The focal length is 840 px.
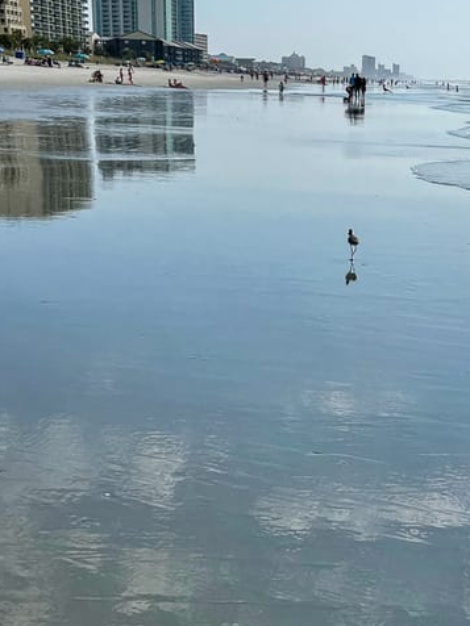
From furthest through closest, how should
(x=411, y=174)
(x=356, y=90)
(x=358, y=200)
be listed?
(x=356, y=90), (x=411, y=174), (x=358, y=200)

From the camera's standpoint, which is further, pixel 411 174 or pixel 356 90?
pixel 356 90

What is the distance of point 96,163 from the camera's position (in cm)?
1970

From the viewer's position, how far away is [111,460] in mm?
4814

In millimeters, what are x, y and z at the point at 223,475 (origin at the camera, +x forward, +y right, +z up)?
(4638, -62, -904)

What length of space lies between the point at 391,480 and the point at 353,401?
1.21m

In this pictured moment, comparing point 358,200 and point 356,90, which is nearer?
point 358,200

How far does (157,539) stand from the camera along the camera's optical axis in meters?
3.97

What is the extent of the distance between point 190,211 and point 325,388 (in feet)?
26.3

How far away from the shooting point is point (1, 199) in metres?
14.3

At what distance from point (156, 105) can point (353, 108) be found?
43.4ft

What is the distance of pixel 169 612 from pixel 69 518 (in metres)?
0.98

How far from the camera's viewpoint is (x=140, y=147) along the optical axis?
24090 millimetres

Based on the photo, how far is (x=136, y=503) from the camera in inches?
171

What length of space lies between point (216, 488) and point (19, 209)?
9765 mm

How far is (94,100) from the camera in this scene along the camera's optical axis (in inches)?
2053

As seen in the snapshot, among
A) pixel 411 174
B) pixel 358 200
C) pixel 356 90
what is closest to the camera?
pixel 358 200

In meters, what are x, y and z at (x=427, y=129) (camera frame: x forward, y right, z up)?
(39.96, 9.11, 8.60)

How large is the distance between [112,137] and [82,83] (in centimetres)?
5953

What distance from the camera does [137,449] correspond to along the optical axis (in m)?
4.98

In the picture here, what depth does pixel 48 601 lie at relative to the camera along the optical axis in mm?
3502

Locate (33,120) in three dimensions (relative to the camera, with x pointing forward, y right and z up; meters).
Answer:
(32.06, -7.06, 6.78)
